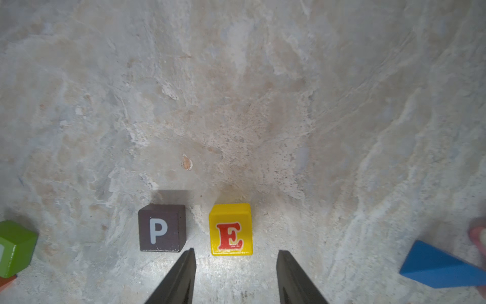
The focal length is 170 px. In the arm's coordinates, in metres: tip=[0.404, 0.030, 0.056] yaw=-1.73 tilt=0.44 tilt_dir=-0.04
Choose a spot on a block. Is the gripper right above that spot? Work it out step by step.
Block: at (230, 216)
Spot straight below the gripper: (238, 239)
Gap right in the picture ≈ -0.005 m
Gap up in the picture ≈ 0.014 m
Picture right, in the arm's axes = (cos(yaw), sin(yaw)) = (cos(-1.73), sin(-1.73)) = (-0.159, -0.987)
Picture up, in the arm's axes = (-sin(yaw), cos(yaw)) = (0.987, -0.159)
Move = gap right × picture right + gap up × picture up = -0.005 × (-0.159, -0.987) + 0.014 × (0.987, -0.159) = (0.015, 0.003) m
Target = tip + move = (0.404, 0.030) + (0.015, 0.003) = (0.419, 0.033) m
Length of the move = √(0.015² + 0.003²) = 0.015 m
Lined up (within 0.02 m)? 0.015 < 0.02, so yes
